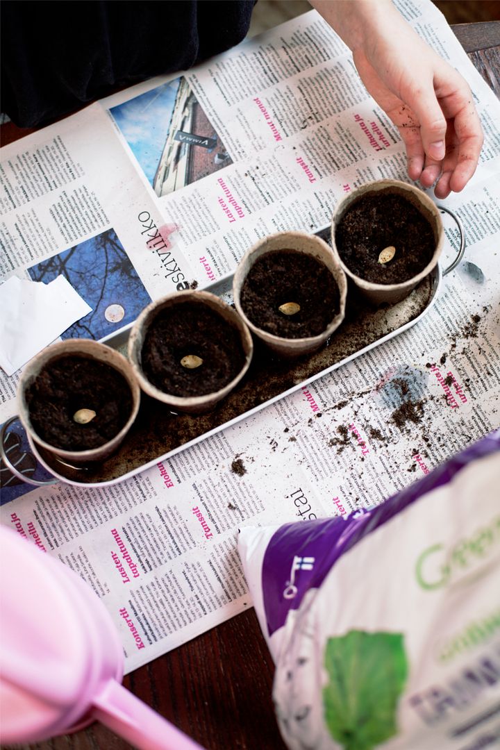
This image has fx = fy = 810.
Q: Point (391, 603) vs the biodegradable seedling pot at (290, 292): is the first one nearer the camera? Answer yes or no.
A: Yes
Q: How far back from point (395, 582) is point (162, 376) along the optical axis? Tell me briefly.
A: That's about 9.0 centimeters.
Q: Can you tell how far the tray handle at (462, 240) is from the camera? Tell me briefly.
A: It's about 59.8 centimeters away.
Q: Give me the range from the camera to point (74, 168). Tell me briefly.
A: I'd say 63.0 centimeters.
